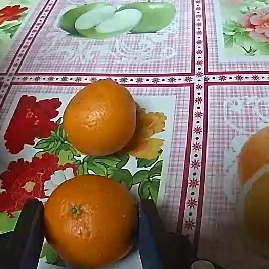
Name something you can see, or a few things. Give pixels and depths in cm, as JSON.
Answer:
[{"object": "orange", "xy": [90, 221], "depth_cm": 10.2}]

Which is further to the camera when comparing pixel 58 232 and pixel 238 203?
pixel 238 203

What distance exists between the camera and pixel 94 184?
0.363 ft

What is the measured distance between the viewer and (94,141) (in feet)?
0.439

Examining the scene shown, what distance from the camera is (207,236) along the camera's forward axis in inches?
4.78

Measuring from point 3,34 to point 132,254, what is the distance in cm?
19.2

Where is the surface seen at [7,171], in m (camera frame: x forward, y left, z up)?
(0.154, 0.066, -0.020)

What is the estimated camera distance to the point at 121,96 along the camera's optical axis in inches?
5.32

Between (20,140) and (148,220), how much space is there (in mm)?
94

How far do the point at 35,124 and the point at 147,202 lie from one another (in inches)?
3.39

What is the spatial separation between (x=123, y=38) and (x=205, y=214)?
12.6cm

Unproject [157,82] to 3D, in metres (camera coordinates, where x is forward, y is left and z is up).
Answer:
(0.175, -0.013, 0.029)

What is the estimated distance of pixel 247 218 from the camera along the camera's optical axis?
12.2 centimetres

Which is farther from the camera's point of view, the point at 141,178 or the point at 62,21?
the point at 62,21

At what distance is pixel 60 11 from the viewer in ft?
0.761

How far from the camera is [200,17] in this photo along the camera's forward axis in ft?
0.659

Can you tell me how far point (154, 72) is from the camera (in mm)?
180

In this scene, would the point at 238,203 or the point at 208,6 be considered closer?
the point at 238,203
